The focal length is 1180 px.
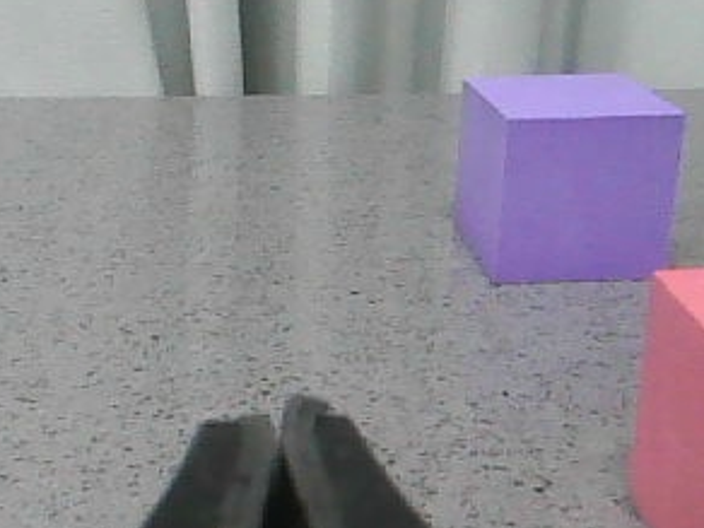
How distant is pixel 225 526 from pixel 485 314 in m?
0.30

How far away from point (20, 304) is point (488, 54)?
36.4 centimetres

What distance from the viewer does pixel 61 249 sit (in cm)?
43.6

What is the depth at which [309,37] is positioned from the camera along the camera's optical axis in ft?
2.17

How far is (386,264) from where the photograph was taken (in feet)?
1.41

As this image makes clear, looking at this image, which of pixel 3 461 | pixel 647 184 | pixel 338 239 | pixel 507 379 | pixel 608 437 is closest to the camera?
pixel 3 461

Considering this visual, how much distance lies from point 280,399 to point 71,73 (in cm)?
36.6

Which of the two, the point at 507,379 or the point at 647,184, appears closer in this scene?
the point at 507,379

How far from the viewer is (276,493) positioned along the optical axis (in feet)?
0.37

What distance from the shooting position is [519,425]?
326mm

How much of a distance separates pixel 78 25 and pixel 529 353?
1.215 feet

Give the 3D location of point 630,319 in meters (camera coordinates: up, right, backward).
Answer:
(-0.018, 0.090, -0.392)

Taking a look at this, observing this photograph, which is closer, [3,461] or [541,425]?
[3,461]

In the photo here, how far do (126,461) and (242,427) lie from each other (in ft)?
0.64

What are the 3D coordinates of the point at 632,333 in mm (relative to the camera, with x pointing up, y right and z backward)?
(-22, 88, -380)

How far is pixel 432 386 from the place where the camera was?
34.5cm

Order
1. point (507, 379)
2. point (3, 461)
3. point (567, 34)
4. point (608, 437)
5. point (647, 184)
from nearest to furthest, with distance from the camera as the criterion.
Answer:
point (3, 461) → point (608, 437) → point (507, 379) → point (647, 184) → point (567, 34)

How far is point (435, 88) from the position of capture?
69.7 centimetres

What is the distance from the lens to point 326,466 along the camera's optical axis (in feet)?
0.35

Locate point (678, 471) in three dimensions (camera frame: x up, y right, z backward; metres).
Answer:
(-0.045, 0.071, -0.267)

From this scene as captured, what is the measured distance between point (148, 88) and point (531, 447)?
40.2 cm

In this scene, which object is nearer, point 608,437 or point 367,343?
point 608,437

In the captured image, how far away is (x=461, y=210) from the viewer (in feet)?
1.50
